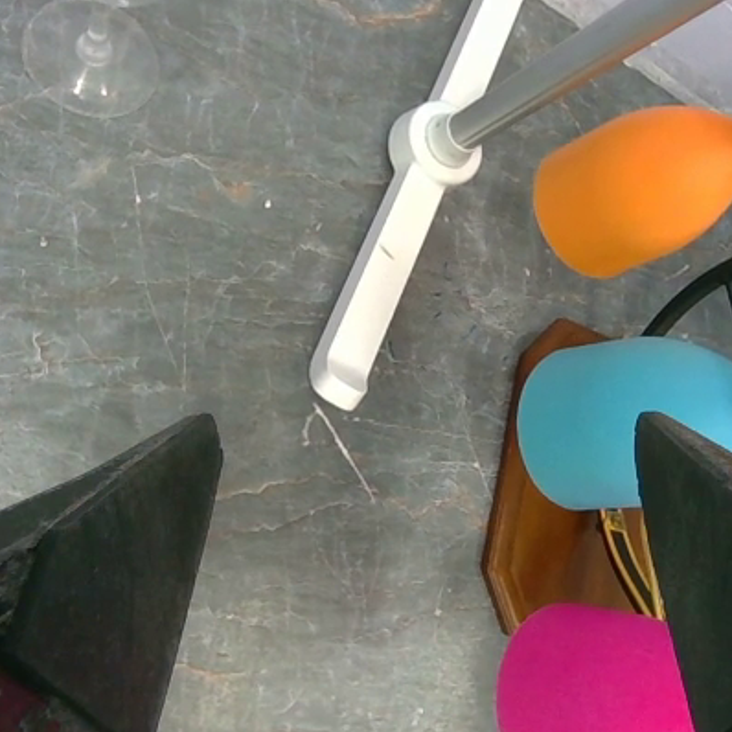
Operator check: the pink cup seen at column 593, row 703 left or right of TCP?
Answer: right
How far from the camera would you say the pink cup seen at column 593, row 703 is? Measure in cm.
Answer: 27.7 centimeters
